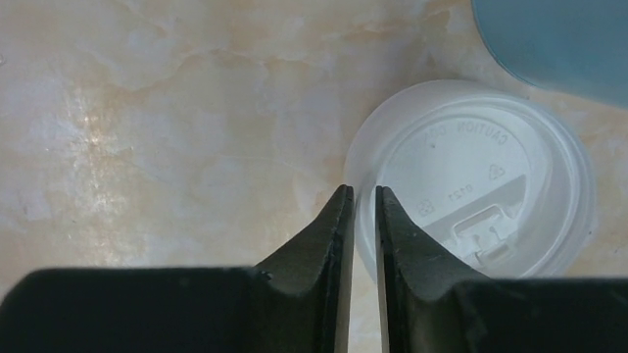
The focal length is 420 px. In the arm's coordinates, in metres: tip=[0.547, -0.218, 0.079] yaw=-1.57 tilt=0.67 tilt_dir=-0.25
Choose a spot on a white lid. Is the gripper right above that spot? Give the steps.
White lid: pixel (479, 160)
Where the gripper would land: (346, 164)
Error right in the image ≈ 0.041 m
Error up in the image ≈ 0.012 m
Image right, in the arm's axes = (cos(yaw), sin(yaw)) = (cos(-1.57), sin(-1.57)) = (0.001, -1.000)
Image up, in the arm's axes = (-sin(yaw), cos(yaw)) = (1.000, 0.001)
Move = error right × image right + error up × image up = 0.041 × (0.001, -1.000) + 0.012 × (1.000, 0.001) = (0.012, -0.041) m
Target = tip + move = (0.547, -0.218) + (0.012, -0.041) = (0.559, -0.259) m
Length of the move = √(0.012² + (-0.041)²) = 0.043 m
Lined up (within 0.02 m)? 0.043 ≥ 0.02, so no
